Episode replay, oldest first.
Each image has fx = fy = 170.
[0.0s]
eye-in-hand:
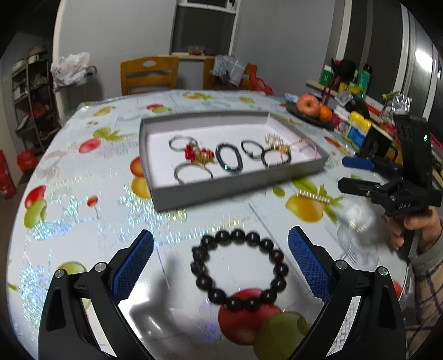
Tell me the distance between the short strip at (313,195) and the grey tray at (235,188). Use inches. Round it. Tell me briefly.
Estimated: 5 inches.
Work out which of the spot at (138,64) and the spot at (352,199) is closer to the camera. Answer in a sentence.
The spot at (352,199) is in front.
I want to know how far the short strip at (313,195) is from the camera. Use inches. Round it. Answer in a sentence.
It's 9 inches away.
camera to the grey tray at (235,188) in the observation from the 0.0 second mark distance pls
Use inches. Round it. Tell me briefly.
Approximately 8 inches.
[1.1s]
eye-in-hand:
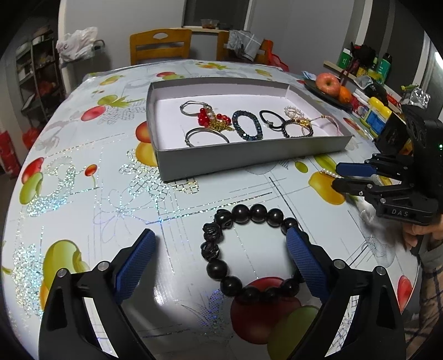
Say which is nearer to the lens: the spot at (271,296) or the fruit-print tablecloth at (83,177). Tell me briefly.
The spot at (271,296), I think.
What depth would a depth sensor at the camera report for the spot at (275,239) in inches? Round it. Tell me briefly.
About 5 inches from the camera.
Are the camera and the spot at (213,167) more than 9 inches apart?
No
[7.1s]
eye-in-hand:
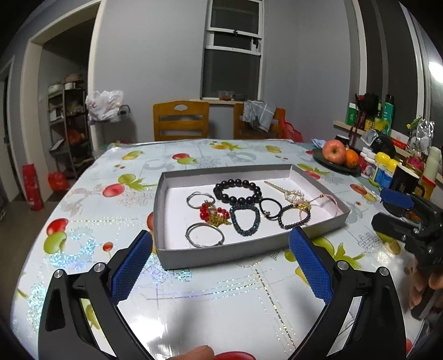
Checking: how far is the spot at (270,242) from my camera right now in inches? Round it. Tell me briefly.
7 inches from the camera.
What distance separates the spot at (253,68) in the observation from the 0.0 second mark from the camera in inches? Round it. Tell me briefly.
Approximately 43 inches.
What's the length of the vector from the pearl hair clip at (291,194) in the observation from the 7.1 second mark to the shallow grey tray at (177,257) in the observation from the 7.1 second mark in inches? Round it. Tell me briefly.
About 10 inches, straight-line.
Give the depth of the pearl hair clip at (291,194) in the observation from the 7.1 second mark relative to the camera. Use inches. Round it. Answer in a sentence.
I'd estimate 13 inches.
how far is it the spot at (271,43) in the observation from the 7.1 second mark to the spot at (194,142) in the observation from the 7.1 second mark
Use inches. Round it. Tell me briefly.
Around 52 inches, point to point.
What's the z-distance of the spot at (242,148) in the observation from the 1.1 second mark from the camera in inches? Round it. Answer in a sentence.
The spot at (242,148) in the observation from the 1.1 second mark sits about 6 inches away.
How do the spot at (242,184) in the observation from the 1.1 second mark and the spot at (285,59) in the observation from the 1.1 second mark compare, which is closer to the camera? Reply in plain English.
the spot at (242,184) in the observation from the 1.1 second mark
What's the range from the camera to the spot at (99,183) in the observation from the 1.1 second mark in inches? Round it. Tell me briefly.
Roughly 6 inches.
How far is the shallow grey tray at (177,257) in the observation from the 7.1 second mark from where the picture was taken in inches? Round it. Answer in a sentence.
I'd estimate 6 inches.
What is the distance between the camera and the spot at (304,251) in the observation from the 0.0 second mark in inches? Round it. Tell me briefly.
3 inches from the camera.
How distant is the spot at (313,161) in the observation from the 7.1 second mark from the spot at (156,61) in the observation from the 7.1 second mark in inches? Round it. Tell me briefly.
Close to 50 inches.
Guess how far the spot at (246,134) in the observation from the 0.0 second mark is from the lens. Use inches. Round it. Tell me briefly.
Around 13 inches.
